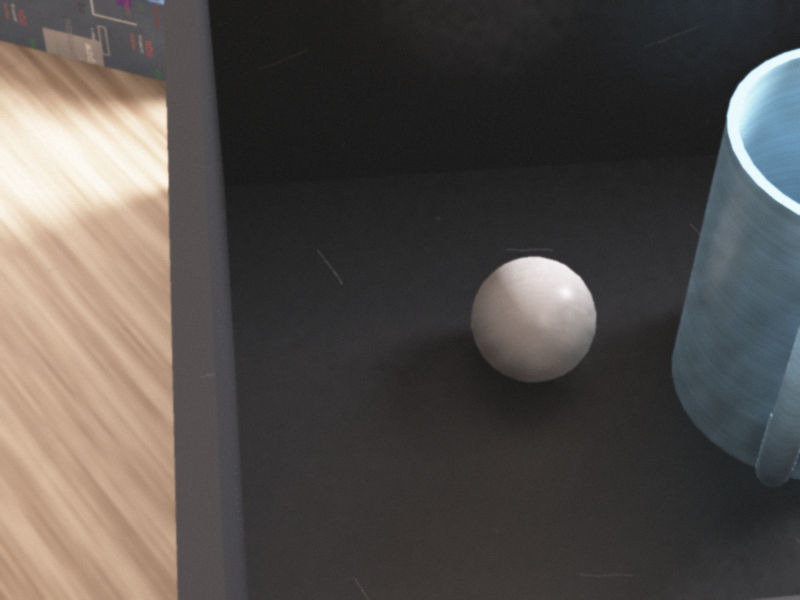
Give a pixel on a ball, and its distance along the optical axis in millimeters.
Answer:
(533,319), 482 millimeters

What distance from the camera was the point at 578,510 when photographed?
477 mm

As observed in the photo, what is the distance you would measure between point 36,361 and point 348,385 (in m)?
0.104

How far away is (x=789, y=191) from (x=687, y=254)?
0.187 ft

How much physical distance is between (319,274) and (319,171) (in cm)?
4.7

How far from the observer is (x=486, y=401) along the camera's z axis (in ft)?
1.656

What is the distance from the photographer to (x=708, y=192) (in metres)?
0.572

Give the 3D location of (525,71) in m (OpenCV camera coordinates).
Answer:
(0.044, -0.079, 0.545)

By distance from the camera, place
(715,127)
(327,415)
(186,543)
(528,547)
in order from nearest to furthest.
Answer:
(186,543) < (528,547) < (327,415) < (715,127)

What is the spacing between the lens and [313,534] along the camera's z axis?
0.469 metres

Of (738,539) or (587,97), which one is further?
(587,97)

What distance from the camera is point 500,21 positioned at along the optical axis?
52.7cm

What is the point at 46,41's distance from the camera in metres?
0.617

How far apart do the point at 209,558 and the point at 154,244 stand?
297 mm

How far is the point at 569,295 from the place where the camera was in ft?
1.596

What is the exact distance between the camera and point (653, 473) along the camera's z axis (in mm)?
487

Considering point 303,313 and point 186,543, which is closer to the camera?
point 186,543

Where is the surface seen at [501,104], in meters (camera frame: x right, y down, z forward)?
(0.036, -0.069, 0.555)
